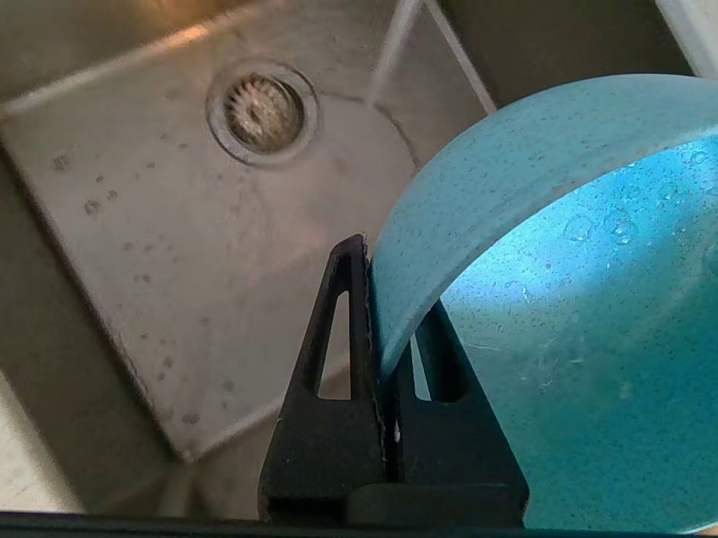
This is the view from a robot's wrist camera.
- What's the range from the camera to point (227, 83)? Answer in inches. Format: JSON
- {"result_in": 19.5}
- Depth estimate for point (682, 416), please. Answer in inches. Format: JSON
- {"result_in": 5.7}
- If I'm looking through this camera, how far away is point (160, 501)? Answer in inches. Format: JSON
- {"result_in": 13.6}
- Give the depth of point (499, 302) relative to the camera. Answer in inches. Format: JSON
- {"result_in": 6.3}
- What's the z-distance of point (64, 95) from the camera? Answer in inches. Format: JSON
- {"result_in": 17.2}
